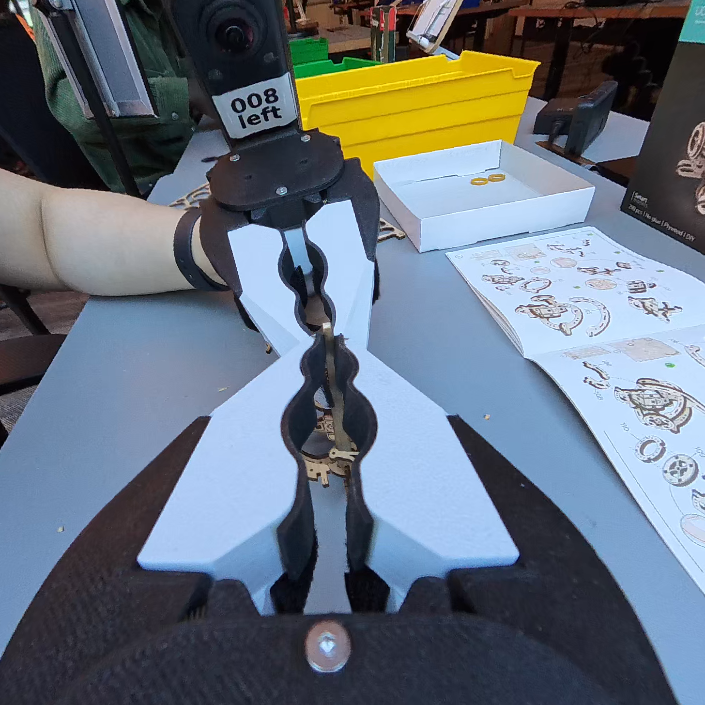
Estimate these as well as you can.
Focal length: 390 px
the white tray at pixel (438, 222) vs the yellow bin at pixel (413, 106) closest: The white tray
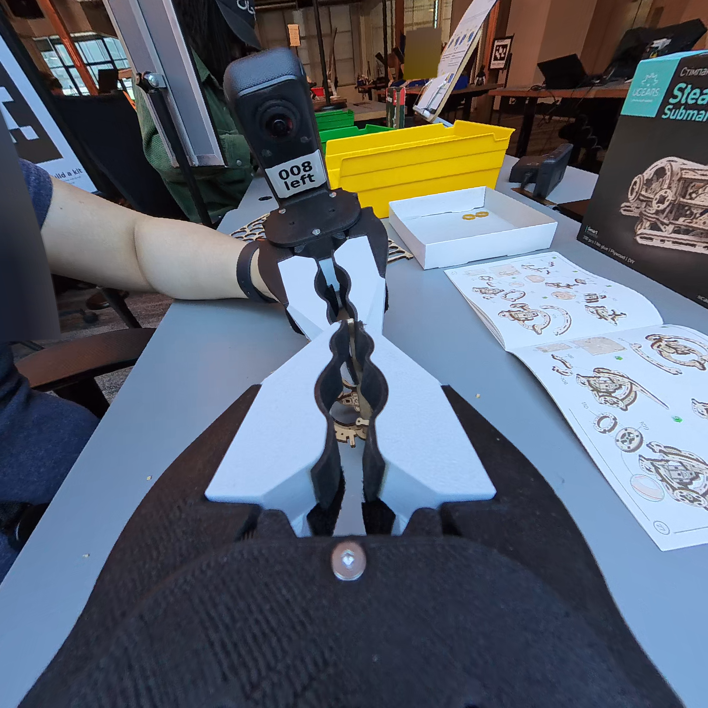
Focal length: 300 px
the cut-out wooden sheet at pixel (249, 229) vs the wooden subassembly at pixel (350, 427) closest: The wooden subassembly
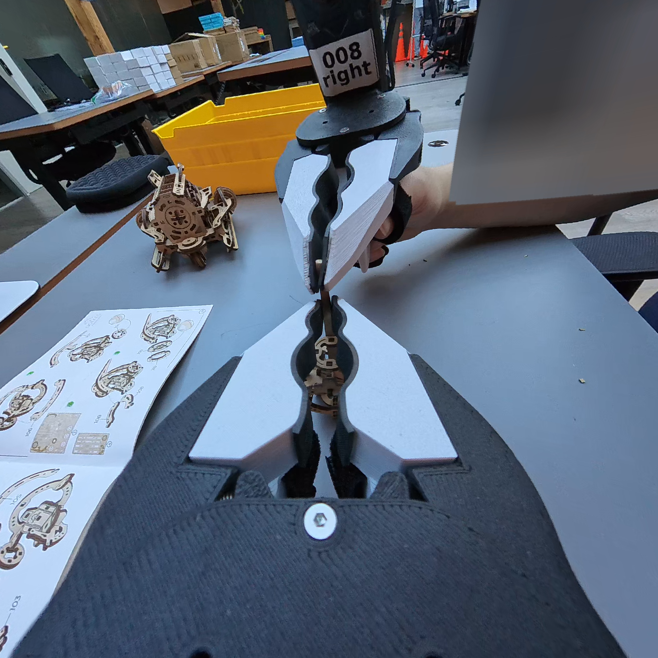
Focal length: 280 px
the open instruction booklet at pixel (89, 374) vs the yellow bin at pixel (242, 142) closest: The open instruction booklet
